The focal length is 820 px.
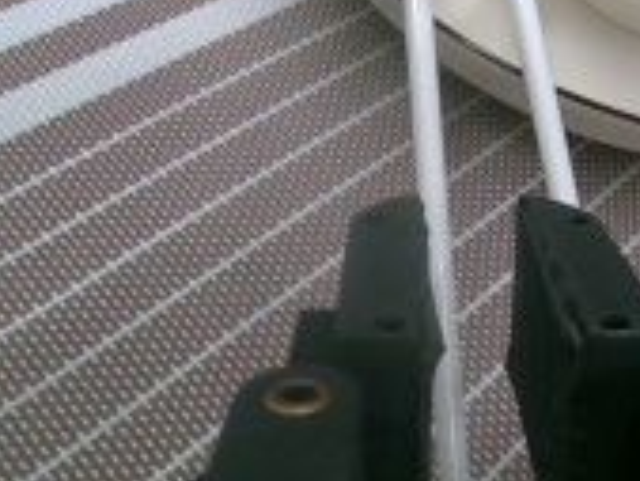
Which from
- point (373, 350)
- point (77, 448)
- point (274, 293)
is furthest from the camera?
point (274, 293)

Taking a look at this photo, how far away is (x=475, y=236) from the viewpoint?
17.7cm

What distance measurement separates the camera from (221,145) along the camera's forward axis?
7.13 inches

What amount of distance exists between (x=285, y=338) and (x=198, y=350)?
1.6 cm

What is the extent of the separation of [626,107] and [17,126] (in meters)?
0.140

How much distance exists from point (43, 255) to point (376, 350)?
0.102 meters

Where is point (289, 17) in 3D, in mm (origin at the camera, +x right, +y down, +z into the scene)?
(-7, -56, 206)

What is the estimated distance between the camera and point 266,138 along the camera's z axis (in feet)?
0.603

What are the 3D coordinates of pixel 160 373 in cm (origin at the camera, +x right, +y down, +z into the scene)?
(-2.8, 2.4, 15.1)

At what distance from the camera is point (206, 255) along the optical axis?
16.6 centimetres

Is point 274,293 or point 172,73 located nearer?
point 274,293

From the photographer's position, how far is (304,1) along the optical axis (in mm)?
210

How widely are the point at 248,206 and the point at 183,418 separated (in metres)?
0.047

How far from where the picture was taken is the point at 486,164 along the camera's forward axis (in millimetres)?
188

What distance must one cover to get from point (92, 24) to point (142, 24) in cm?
1.1

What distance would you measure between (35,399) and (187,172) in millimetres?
55

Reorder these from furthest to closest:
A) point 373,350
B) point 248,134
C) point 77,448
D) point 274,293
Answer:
1. point 248,134
2. point 274,293
3. point 77,448
4. point 373,350

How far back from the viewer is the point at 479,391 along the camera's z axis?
156 millimetres

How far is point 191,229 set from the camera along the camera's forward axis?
0.169 m

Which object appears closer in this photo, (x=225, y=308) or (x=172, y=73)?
(x=225, y=308)

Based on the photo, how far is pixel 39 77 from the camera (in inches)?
7.27

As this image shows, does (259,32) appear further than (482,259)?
Yes

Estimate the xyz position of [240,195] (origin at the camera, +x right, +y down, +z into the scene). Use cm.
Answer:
(-1.6, -1.0, 17.5)
